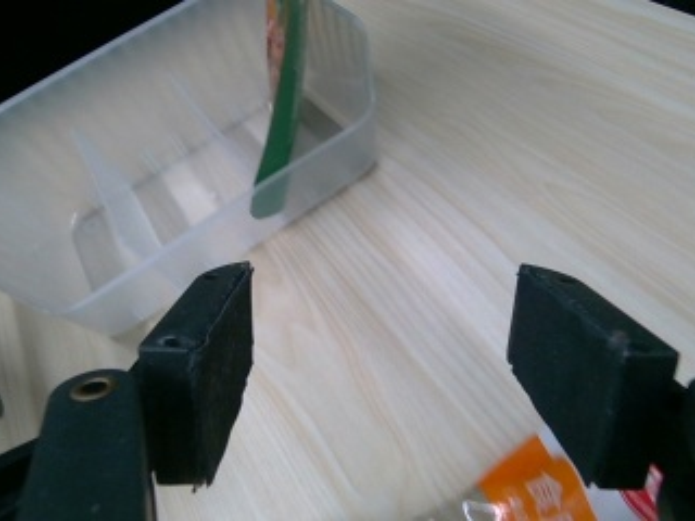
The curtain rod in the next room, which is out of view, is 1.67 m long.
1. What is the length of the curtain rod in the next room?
1.67 m
2. Quick one: the point at (244, 496) or the point at (418, 248), which is farther out from the camera?
point at (418, 248)
3. Camera-to-point at (3, 196) range? Report lengths in centimetres. Leave out the unit.
29.5
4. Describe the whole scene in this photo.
Two dark gripper jaws are held open above a pale surface with a wood-grain pattern. An open, see-through container sits at the upper left with a green strip-like item hanging over its edge. Part of an orange packet shows at the bottom right.
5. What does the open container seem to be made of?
It seems to be made of translucent plastic.
6. How far from the camera would you say the bin located at (40, 196) is? Report lengths in centimetres. Leave out the unit.
32.5
7. If I drew a straight line from the point at (244, 496) to the bin located at (40, 196), how long would it be? Report lengths in centimetres. Leave out the unit.
25.1
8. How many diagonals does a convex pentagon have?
A convex pentagon has five diagonals.
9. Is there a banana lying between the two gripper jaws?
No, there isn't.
